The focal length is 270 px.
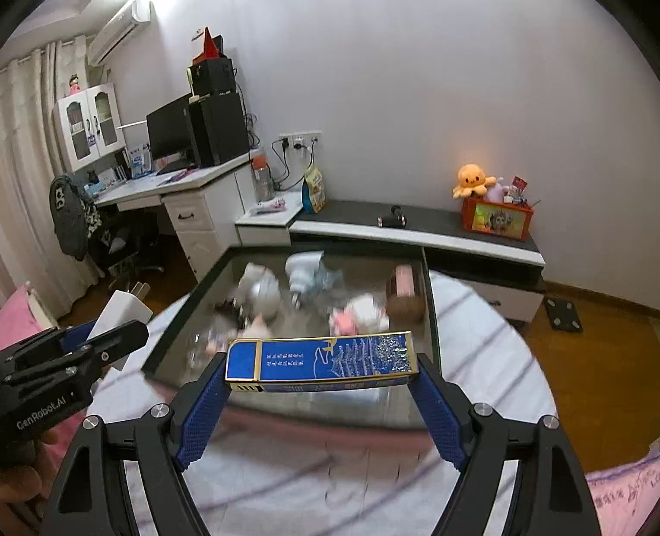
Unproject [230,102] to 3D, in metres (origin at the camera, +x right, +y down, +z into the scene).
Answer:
(-0.501, -0.871, 1.116)

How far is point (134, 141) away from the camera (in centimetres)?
164.4

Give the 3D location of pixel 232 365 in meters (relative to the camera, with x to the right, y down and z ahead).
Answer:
(-0.040, 0.039, 0.098)

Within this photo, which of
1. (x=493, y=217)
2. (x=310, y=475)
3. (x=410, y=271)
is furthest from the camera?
(x=493, y=217)

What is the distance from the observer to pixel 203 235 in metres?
1.193

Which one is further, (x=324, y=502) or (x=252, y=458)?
(x=252, y=458)

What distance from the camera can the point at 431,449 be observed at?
7.00 inches

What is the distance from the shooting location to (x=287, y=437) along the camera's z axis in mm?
196

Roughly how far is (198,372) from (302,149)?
131.4 cm

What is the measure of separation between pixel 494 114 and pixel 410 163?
516mm

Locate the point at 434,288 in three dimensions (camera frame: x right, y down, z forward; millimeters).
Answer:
(144, 26, 348)

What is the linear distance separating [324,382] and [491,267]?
112.7 cm

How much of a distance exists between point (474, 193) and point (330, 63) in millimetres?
911

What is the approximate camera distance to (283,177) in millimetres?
1469

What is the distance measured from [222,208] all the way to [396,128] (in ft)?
3.025

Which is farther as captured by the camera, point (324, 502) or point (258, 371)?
point (324, 502)

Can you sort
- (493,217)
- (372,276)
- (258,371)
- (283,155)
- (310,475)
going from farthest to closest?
(283,155) → (493,217) → (372,276) → (310,475) → (258,371)

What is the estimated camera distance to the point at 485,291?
3.359 feet

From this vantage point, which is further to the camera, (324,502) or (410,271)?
(410,271)

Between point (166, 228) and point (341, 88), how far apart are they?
1.873 metres

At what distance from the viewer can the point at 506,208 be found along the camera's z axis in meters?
0.956

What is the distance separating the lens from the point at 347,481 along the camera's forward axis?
166 millimetres

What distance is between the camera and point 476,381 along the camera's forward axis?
0.738ft
